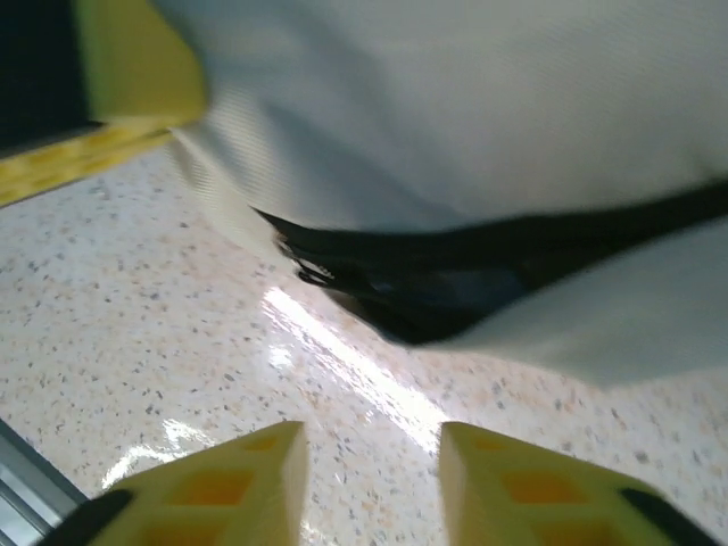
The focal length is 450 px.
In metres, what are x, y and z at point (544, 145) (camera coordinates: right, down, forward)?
(0.041, -0.030, 0.101)

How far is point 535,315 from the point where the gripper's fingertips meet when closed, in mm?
57

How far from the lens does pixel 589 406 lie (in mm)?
148

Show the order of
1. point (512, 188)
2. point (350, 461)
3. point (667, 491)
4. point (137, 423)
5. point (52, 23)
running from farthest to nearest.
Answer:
point (137, 423), point (350, 461), point (667, 491), point (512, 188), point (52, 23)

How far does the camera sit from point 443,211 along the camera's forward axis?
0.12 meters

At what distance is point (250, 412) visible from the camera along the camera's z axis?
18.6 cm

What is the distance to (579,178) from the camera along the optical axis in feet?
0.34

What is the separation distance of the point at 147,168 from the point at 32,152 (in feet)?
0.36

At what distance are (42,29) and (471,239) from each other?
100 millimetres

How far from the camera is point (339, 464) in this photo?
0.18 metres

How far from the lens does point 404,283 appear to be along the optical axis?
127 mm

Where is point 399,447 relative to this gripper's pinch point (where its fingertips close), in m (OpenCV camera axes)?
(0.012, 0.030, 0.077)

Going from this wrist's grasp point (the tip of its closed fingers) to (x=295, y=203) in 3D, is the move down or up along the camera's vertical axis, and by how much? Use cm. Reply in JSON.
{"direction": "up", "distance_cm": 5.5}

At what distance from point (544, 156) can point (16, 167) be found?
10.7 centimetres

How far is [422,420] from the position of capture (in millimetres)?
165

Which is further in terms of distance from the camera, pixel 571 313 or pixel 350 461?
pixel 350 461

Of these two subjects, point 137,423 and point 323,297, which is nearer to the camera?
point 323,297

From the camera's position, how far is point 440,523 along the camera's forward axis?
0.17 meters

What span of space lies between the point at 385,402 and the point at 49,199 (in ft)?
0.56

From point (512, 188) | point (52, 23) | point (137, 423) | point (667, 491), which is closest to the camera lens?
point (52, 23)

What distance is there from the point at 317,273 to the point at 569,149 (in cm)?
7.3

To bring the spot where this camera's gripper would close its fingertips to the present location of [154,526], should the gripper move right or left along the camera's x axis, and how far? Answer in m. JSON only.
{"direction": "left", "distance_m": 0.030}

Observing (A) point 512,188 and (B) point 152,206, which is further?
(B) point 152,206

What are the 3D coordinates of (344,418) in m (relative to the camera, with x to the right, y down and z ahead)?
(-0.008, 0.055, 0.174)

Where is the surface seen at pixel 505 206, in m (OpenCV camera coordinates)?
(0.036, -0.018, 0.113)

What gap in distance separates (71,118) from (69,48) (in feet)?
0.04

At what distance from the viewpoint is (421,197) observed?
118 mm
